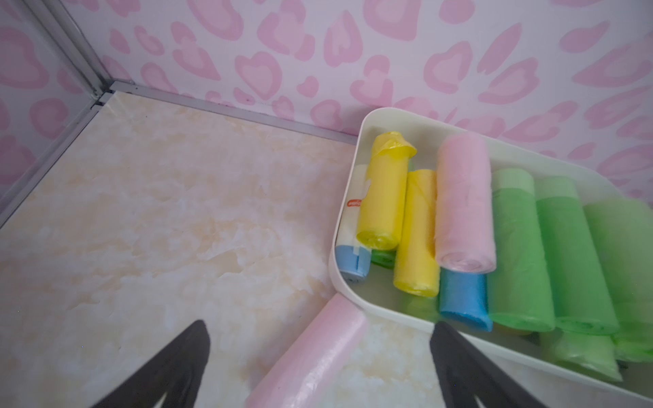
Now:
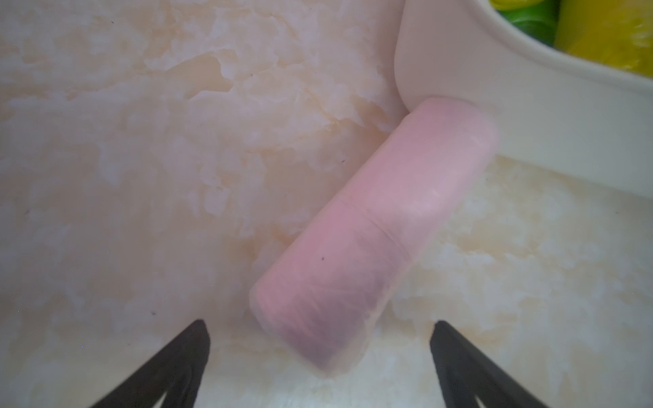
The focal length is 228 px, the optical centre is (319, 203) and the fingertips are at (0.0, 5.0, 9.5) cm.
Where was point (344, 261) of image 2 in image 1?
[288, 391]
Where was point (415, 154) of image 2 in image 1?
[327, 329]
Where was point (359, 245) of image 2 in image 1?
[296, 381]
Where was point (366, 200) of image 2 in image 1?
[302, 355]
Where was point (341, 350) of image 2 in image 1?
out of view
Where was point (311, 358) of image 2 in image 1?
out of view
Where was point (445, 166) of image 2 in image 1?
[339, 336]
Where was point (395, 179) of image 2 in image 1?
[316, 343]
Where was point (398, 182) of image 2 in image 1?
[317, 345]
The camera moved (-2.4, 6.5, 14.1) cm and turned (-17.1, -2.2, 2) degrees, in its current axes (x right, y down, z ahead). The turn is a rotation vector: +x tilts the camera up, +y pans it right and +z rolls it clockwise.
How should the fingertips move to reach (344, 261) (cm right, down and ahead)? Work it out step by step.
Match in image 1: (288, 391)
Lens distortion: small
With the camera's turn undone = (288, 391) rotated by (17.1, 2.2, -2) degrees = (306, 297)
Shift in x = 306 - 344 = -38 px
Pixels from centre = 306 - 319 = -13 px
Depth = (focal length * move right - pixels from centre * move ahead) / shift = (228 * (-2.4) - (-13) * 14.1) / (-38) = (-547.2 - (-183.3)) / (-38) = -363.9 / (-38) = 9.6 cm
Right of the camera = (x - centre x) * depth / focal length = (344 - 319) * 9.6 / 228 = 1.1 cm
Down from the camera = (y - centre y) * depth / focal length = (261 - 203) * 9.6 / 228 = 2.4 cm
From the fingertips = (right, down, depth) - fingertips = (1.1, 2.4, 9.6) - (0.0, 5.0, 9.5) = (1.1, -2.6, 0.1) cm
Between the fingers? no
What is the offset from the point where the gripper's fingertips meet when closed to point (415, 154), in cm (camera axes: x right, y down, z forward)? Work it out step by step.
Match in image 1: (327, 329)
Lens distortion: small, but non-square pixels can throw off triangulation
Depth by eye ≈ 10.4 cm
Right of the camera = (x - centre x) * depth / focal length = (415 - 319) * 10.4 / 228 = 4.4 cm
Down from the camera = (y - centre y) * depth / focal length = (154 - 203) * 10.4 / 228 = -2.2 cm
From the fingertips = (right, down, depth) - fingertips = (4.4, -2.2, 10.4) - (0.0, 5.0, 9.5) = (4.4, -7.2, 0.9) cm
Between the fingers? no
